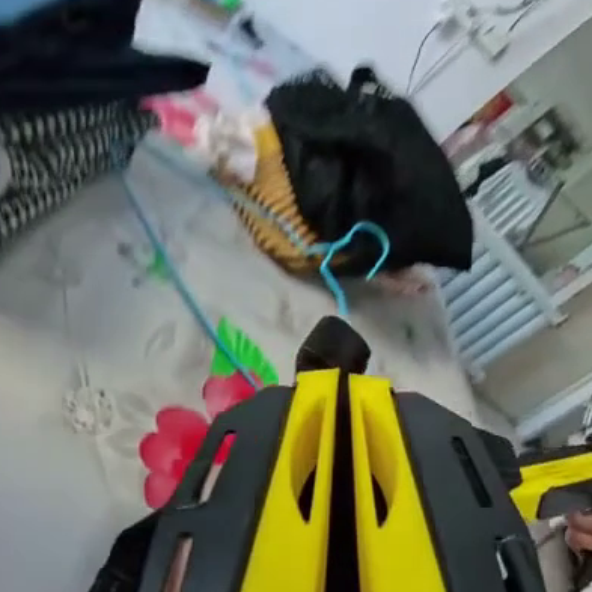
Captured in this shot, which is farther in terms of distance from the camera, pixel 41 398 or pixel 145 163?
pixel 145 163

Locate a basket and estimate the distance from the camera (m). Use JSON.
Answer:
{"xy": [276, 201], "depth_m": 0.523}

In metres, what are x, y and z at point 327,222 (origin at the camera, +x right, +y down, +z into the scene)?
(0.034, -0.083, 0.473)

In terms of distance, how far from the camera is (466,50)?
58.80 inches

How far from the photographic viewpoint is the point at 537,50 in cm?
143.7

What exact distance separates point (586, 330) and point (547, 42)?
5.925ft

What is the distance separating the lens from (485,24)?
140.4 centimetres

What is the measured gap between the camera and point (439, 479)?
0.256 feet

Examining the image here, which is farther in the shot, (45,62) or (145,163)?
(145,163)

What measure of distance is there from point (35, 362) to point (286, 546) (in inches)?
9.66

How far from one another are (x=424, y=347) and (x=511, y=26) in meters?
1.550

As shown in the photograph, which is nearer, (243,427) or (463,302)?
(243,427)

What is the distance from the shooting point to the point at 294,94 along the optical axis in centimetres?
52.4

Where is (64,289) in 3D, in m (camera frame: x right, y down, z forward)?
(-0.174, -0.010, 0.298)

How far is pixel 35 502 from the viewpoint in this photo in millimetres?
189

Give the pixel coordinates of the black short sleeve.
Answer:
(333,342)

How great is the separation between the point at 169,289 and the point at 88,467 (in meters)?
0.177

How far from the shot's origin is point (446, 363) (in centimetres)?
62.7

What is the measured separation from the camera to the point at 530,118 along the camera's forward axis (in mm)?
3776
